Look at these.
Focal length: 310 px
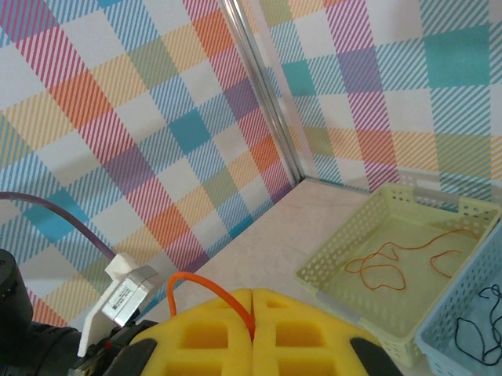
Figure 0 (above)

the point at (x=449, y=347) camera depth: 0.420 m
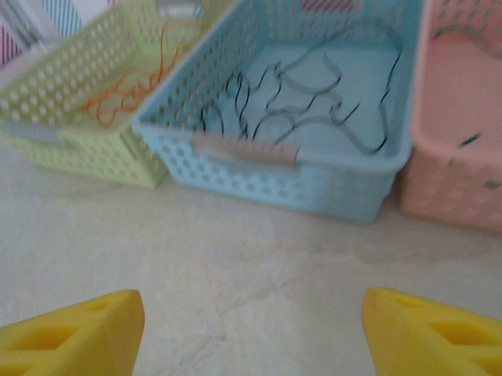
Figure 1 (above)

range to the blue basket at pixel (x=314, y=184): 0.224 m
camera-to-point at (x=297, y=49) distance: 0.430 m
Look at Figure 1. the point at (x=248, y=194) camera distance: 0.277 m
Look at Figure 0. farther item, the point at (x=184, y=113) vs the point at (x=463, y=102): the point at (x=184, y=113)
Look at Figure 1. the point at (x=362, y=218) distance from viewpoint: 0.242 m
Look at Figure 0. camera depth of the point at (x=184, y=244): 0.820 m
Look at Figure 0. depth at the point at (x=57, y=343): 0.249 m
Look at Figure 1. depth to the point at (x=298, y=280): 0.231 m
